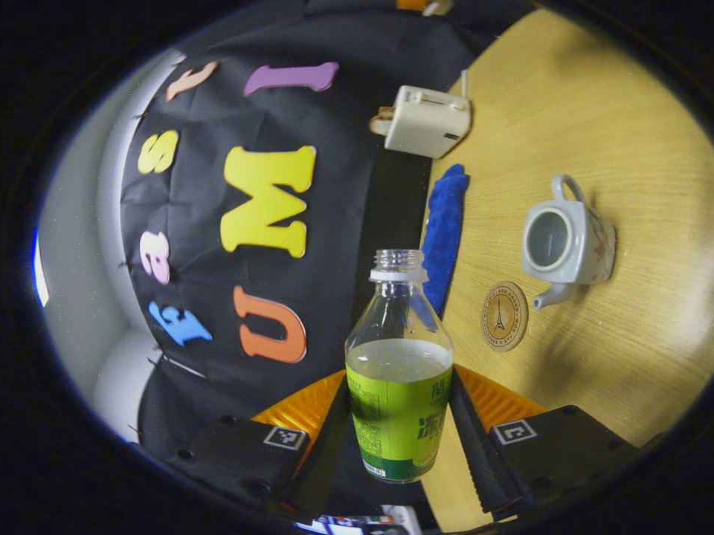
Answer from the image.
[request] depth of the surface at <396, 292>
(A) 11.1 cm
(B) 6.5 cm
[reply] (A)
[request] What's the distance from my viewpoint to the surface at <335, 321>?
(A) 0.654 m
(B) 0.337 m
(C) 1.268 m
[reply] (A)
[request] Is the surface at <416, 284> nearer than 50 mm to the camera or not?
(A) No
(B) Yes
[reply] (A)
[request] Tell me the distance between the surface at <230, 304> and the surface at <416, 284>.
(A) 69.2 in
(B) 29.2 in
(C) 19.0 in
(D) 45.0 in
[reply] (B)
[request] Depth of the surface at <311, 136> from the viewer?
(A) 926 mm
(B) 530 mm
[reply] (B)
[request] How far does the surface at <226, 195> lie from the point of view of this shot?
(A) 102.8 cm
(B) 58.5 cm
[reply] (B)
